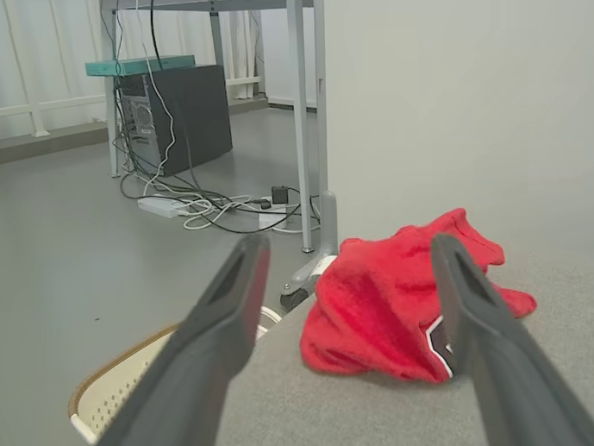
Input: Locate the garment with one point.
Output: 389,306
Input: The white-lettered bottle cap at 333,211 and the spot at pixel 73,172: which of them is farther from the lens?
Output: not in the image
Input: Tell me which of the spot at pixel 158,285 and the spot at pixel 492,379 sits nearer to the lens.
Output: the spot at pixel 492,379
Input: What's the depth of the spot at pixel 201,382 in this frame?
Output: approx. 0.069 m
Input: Where in the image do you see the basket, and how far from the camera (in meters)?
Output: 121,375, 0.722 m
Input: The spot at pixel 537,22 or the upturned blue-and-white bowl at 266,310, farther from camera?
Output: not in frame
